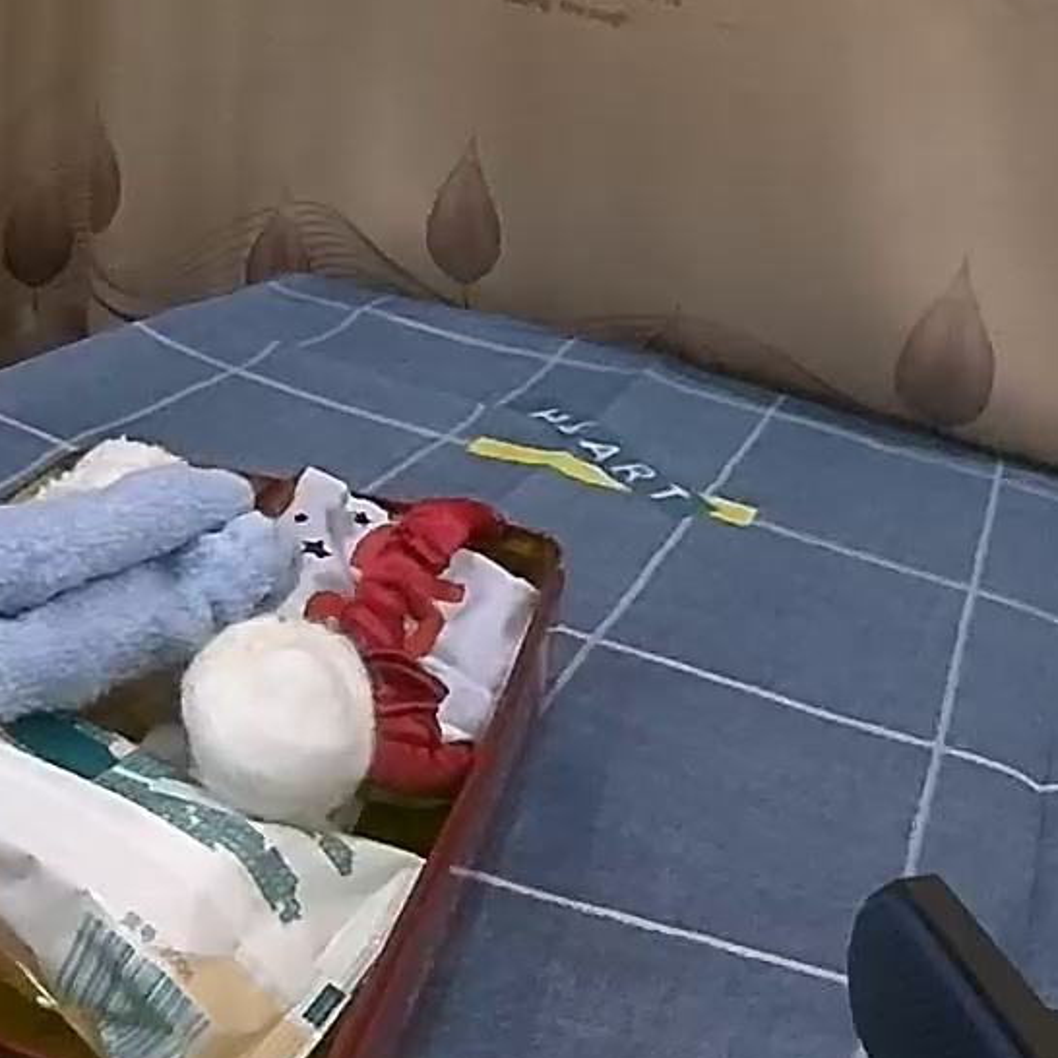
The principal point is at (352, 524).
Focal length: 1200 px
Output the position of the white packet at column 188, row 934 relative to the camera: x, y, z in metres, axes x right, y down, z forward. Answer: (-0.031, 0.073, 0.214)
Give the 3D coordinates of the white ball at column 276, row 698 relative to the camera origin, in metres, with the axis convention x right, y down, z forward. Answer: (-0.016, 0.032, 0.246)
